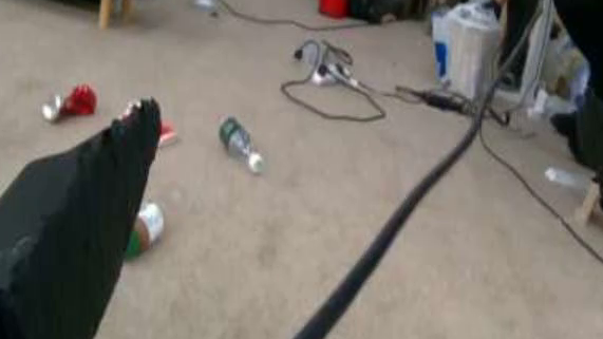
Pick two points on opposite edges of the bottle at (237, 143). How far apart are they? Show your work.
Real span ≈ 14.3 cm
Edges: (224, 121), (256, 173)
Apparent span = √((256 − 224)² + (173 − 121)²) = 61 px
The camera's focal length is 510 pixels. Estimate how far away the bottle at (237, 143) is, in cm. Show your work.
Distance from the camera = focal length × real span ÷ apparent span = 510 × 14.3 ÷ 61 = 119.6 cm
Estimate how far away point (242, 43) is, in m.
2.331
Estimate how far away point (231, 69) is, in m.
1.944
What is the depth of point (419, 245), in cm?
113.8
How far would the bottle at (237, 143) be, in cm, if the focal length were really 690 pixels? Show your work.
Distance from the camera = focal length × real span ÷ apparent span = 690 × 14.3 ÷ 61 = 161.8 cm
